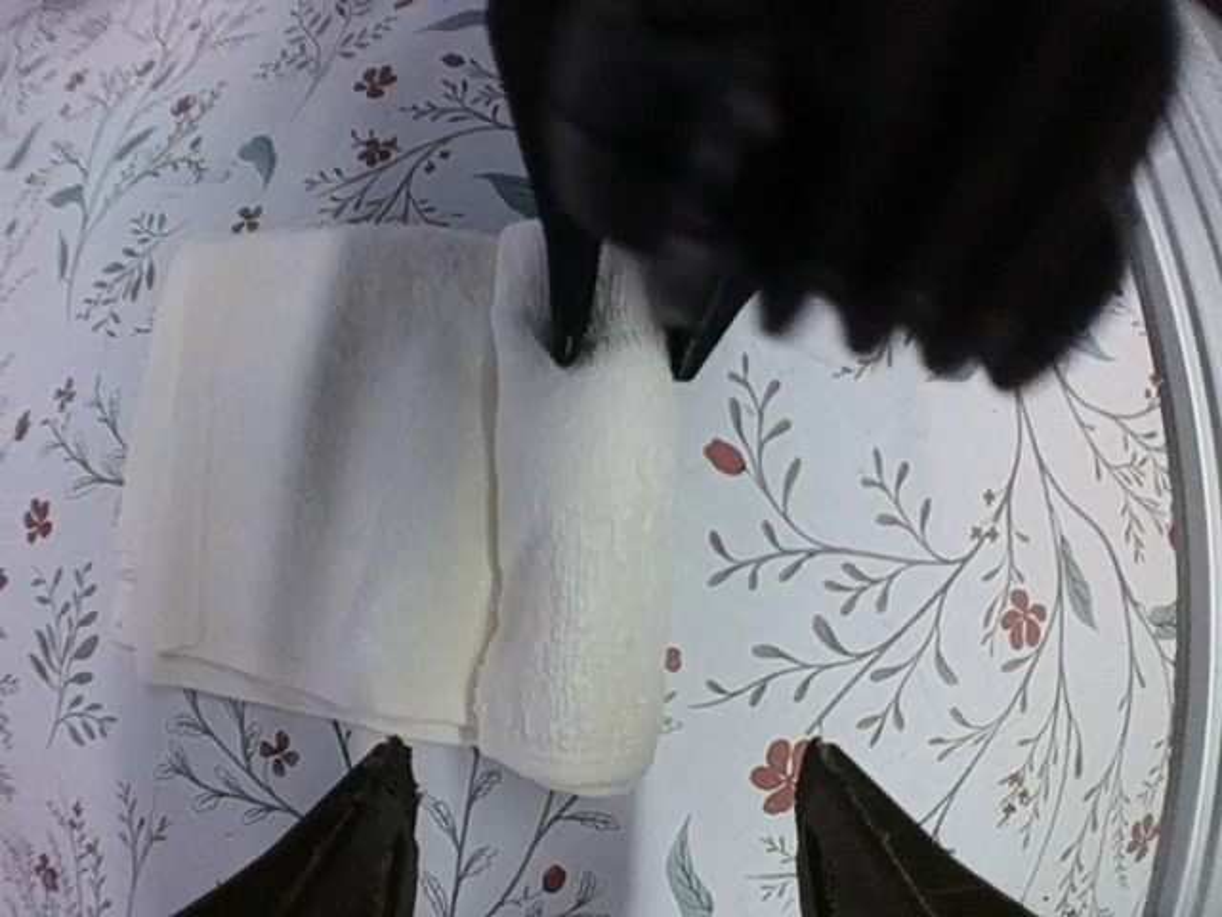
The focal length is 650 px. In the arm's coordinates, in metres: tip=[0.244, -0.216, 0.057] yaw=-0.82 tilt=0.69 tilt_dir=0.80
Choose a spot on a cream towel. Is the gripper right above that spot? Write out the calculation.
Cream towel: at (312, 526)
Where the gripper would land: (614, 746)
Offset right in the image ≈ -0.079 m
Offset up in the image ≈ 0.047 m
Image right, in the arm's axes = (cos(yaw), sin(yaw)) = (cos(-0.82), sin(-0.82)) = (0.682, -0.731)
Image up, in the arm's axes = (-sin(yaw), cos(yaw)) = (0.731, 0.682)
Move = offset right * image right + offset up * image up = -0.079 * (0.682, -0.731) + 0.047 * (0.731, 0.682) = (-0.020, 0.090) m
Target = tip + move = (0.244, -0.216) + (-0.020, 0.090) = (0.224, -0.126) m
Length of the move = sqrt((-0.020)^2 + 0.090^2) = 0.092 m
Lined up (within 0.02 m)? 0.092 >= 0.02, so no
